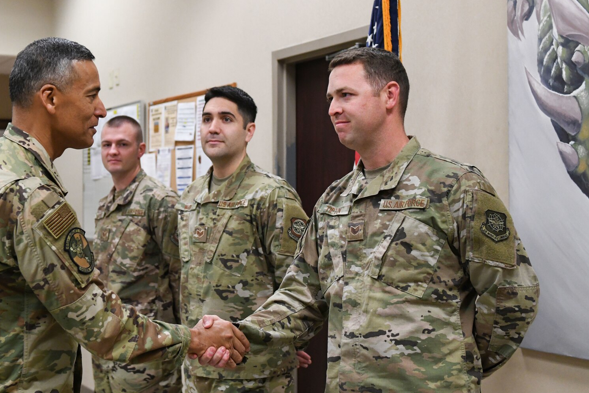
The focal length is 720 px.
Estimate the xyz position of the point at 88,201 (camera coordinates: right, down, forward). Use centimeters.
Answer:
(-171, 4, 595)

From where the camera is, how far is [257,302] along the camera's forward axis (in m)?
2.71

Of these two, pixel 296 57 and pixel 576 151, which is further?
pixel 296 57

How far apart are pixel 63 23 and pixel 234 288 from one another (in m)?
4.79

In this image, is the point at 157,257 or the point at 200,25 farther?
the point at 200,25

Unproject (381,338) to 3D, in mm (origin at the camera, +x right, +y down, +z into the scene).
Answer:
(224, 366, 1848)

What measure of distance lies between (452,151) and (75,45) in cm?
143

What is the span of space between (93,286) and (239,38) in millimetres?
2526

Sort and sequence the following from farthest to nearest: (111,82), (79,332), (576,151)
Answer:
(111,82)
(576,151)
(79,332)

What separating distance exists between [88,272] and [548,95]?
1.51m

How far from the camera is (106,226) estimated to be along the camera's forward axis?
11.3ft

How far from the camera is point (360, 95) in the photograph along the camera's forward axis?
201 cm

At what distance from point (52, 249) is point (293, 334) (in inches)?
31.2

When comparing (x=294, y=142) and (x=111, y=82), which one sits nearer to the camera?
(x=294, y=142)

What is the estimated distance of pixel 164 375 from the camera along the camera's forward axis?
302cm

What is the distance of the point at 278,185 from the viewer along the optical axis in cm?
284

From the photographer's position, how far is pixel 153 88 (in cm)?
502

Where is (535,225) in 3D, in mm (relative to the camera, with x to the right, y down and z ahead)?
(781, 92, 2317)

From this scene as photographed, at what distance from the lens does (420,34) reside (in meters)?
2.86

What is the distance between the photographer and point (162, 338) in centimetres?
190

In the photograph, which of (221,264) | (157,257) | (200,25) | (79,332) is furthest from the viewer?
(200,25)

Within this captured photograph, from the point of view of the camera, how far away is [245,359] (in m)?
2.48

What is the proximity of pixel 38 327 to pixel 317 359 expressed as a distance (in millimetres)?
1962
